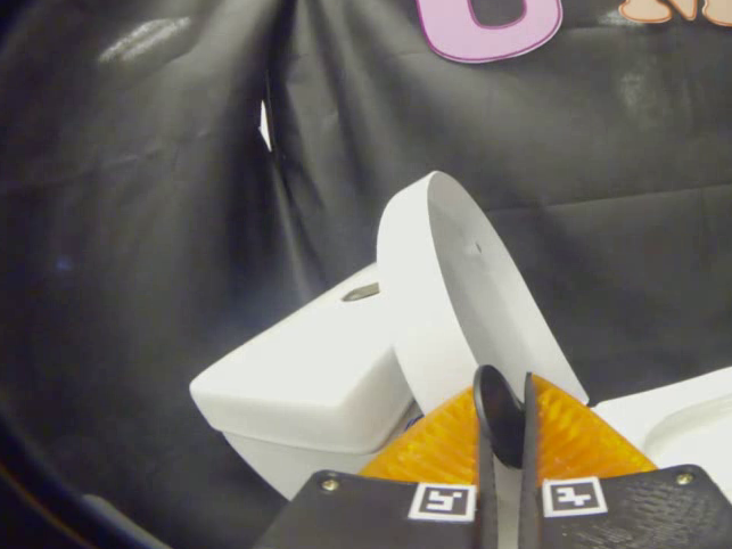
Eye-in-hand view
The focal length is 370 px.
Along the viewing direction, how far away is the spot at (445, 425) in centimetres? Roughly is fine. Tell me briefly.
Approximately 11 cm.
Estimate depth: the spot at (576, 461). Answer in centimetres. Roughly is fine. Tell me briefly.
I'd say 8 cm.
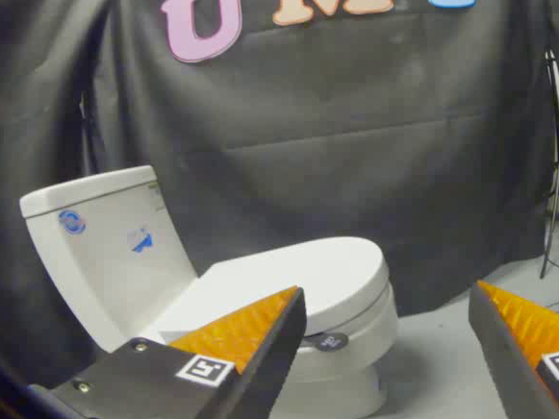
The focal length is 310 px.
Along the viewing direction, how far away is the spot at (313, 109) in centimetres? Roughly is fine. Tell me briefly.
Approximately 84 cm.
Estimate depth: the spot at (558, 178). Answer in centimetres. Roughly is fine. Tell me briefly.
I'd say 82 cm.
